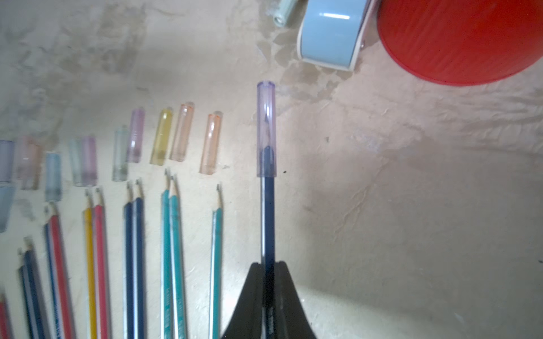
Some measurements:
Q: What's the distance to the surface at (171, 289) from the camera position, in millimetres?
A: The camera is 152 mm from the surface at (171, 289).
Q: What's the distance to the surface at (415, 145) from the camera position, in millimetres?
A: The camera is 130 mm from the surface at (415, 145).
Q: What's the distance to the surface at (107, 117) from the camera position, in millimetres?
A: The camera is 199 mm from the surface at (107, 117).
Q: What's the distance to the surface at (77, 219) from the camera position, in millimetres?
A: The camera is 189 mm from the surface at (77, 219).
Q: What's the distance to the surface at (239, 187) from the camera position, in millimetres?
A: The camera is 154 mm from the surface at (239, 187).
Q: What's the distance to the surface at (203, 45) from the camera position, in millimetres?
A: The camera is 184 mm from the surface at (203, 45).
